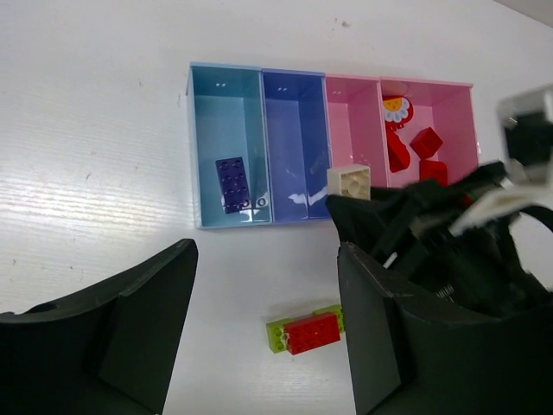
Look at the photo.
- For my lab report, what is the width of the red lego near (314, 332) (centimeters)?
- 3.5 centimeters.
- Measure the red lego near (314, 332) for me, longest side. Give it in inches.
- 2.5 inches.
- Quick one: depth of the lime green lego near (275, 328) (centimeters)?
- 40.1 centimeters.
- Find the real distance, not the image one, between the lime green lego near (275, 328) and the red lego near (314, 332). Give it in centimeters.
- 4.6 centimeters.
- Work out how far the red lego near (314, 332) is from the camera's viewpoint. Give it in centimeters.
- 39.5 centimeters.
